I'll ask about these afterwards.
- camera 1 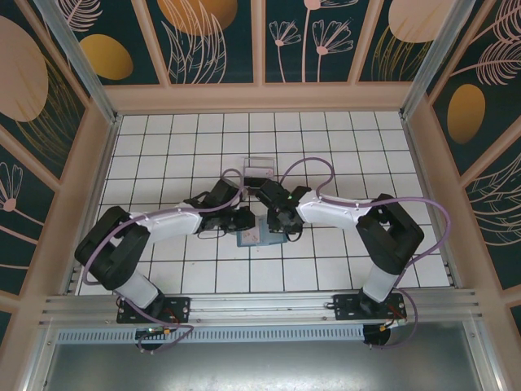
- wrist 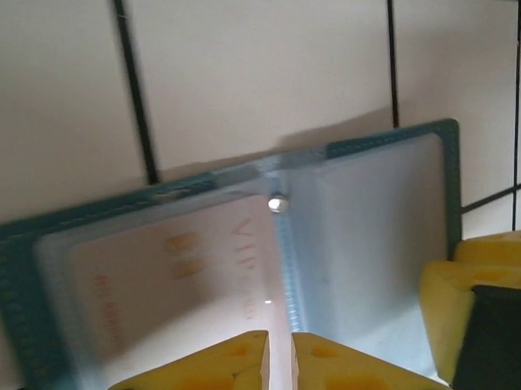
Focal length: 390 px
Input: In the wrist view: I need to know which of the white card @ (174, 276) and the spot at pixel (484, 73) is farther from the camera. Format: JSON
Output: {"estimate": "spot at pixel (484, 73)"}
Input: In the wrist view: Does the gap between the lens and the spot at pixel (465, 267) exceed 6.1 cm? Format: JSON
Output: {"estimate": true}
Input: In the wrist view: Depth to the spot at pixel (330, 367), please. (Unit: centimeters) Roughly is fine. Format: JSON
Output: {"estimate_cm": 7}
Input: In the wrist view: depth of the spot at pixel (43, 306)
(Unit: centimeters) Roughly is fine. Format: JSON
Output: {"estimate_cm": 9}
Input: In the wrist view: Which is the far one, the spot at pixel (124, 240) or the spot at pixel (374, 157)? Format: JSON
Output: {"estimate": "spot at pixel (374, 157)"}
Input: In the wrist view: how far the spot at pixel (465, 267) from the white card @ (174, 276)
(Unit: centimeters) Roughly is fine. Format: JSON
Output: {"estimate_cm": 9}
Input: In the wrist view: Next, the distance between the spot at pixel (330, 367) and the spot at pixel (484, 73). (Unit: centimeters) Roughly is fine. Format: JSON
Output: {"estimate_cm": 17}
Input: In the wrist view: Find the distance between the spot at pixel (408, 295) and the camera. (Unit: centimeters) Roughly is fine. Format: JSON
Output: {"estimate_cm": 14}
